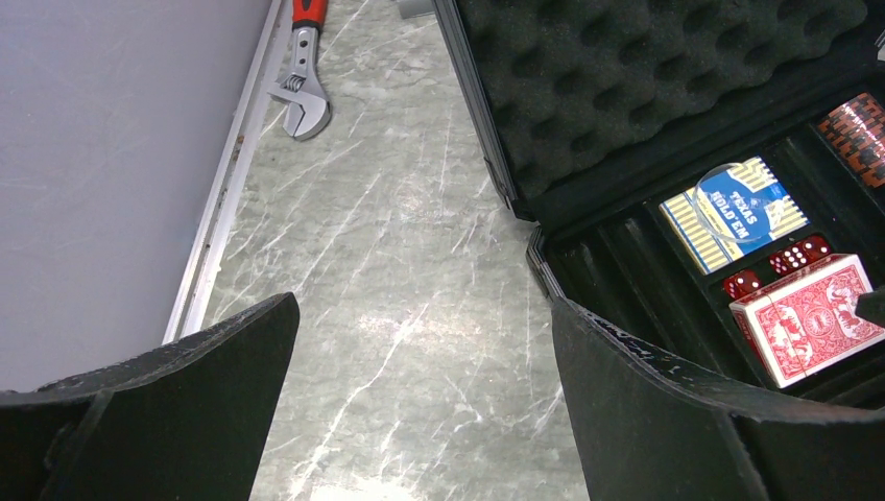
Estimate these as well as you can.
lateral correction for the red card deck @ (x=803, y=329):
Right
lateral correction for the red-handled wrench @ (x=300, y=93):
Left by 13.7cm
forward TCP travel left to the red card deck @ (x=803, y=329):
8.2cm
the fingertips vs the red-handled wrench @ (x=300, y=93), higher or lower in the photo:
Lower
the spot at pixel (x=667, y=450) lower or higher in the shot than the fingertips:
Lower
